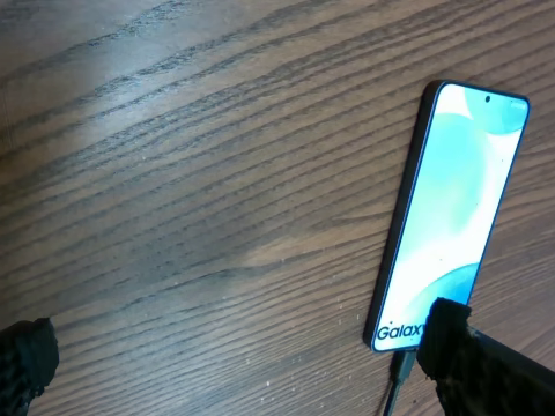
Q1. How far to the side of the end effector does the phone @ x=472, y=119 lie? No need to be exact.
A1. 13 cm right.

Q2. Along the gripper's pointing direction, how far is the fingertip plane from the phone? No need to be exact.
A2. 13 cm.

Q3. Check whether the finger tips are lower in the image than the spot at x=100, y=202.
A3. Yes.

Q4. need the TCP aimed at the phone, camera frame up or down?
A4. Up.

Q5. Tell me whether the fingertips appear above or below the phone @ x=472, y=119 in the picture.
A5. Below.

